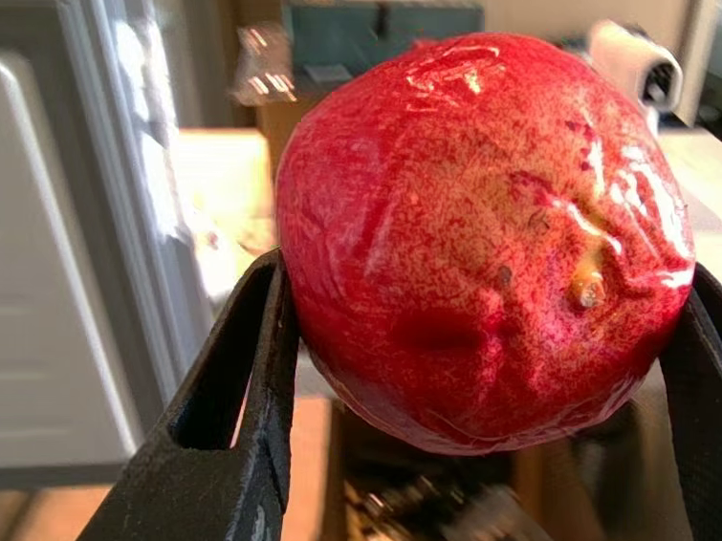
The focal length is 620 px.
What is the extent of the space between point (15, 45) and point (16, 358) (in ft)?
0.671

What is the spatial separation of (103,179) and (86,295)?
0.082m

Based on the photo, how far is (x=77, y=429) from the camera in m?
0.457

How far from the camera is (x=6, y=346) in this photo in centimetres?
41.9

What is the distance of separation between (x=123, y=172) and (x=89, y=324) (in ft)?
0.351

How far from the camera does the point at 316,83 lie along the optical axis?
0.718 metres

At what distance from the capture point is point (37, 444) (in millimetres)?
470

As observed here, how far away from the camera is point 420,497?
1.140 m

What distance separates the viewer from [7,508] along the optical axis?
127.3cm

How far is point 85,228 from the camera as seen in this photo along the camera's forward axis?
373 millimetres

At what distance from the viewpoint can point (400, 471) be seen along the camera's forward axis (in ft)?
3.862

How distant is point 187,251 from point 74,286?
71 mm

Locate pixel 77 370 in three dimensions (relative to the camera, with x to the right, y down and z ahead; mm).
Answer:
(-186, 67, 427)

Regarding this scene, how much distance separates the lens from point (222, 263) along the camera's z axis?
2.002ft

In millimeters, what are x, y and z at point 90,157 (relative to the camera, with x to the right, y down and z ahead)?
(-144, -61, 349)

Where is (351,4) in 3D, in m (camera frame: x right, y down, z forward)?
(-0.010, -0.309, 0.727)

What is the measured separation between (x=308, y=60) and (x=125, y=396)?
468mm

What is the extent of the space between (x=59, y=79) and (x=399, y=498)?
997 mm
